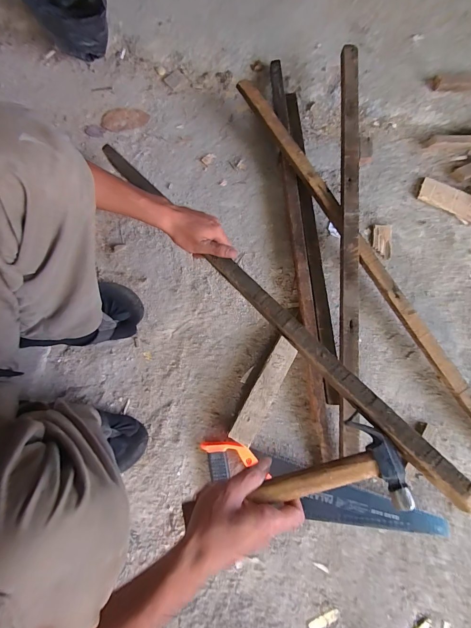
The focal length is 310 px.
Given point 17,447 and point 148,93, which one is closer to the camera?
point 17,447

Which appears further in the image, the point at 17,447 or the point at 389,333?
the point at 389,333

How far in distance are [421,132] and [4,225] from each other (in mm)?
925

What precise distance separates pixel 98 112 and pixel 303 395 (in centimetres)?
82.6

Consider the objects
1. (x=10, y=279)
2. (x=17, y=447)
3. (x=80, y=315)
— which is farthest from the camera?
(x=80, y=315)

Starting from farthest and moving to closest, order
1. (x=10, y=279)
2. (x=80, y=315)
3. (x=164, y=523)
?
(x=164, y=523), (x=80, y=315), (x=10, y=279)

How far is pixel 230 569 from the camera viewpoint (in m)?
0.580

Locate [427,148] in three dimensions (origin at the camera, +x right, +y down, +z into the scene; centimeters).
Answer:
(47.1, -41.4, 76.0)

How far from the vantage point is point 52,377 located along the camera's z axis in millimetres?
605

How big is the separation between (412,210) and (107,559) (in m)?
0.824

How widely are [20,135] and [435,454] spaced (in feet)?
1.621

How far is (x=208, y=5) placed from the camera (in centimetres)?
76.2

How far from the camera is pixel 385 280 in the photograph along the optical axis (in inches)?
25.20

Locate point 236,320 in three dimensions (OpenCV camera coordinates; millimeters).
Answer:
(-1, 10, 661)

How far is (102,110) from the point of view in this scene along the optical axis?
2.305ft

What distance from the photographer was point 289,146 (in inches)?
25.54

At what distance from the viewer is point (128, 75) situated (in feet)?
2.367

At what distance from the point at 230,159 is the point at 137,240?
0.298m

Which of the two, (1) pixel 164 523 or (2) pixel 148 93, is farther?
(2) pixel 148 93

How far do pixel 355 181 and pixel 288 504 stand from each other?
579mm

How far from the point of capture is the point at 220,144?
717mm

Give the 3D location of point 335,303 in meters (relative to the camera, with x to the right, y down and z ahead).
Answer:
(0.210, -0.029, 0.675)

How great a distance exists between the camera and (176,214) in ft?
1.486
